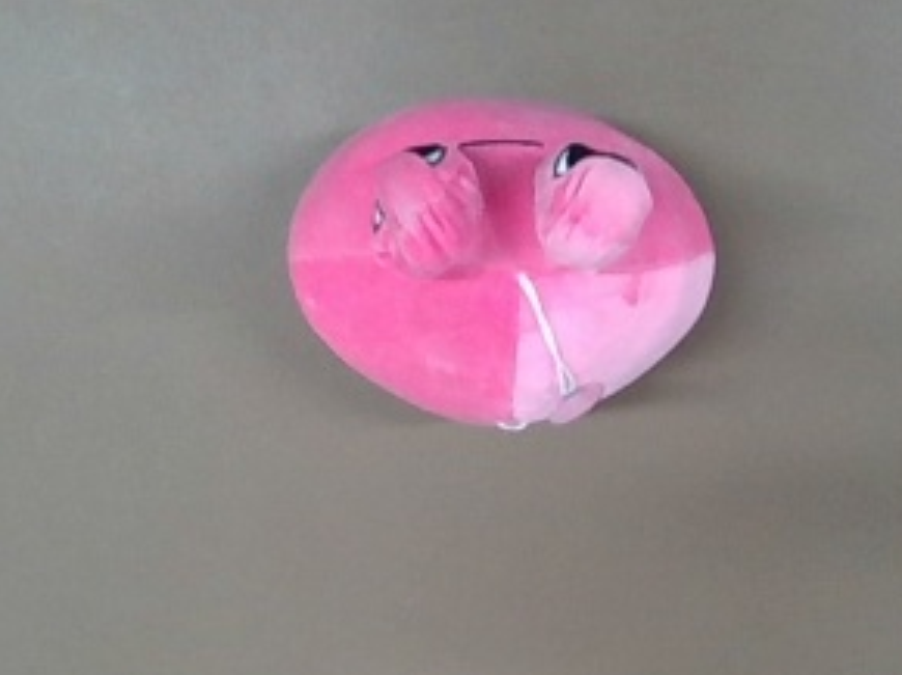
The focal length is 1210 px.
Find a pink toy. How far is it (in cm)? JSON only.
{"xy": [499, 256], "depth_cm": 48.5}
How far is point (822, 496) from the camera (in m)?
0.640
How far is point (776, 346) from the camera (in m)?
0.627
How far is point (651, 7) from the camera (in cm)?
60.0
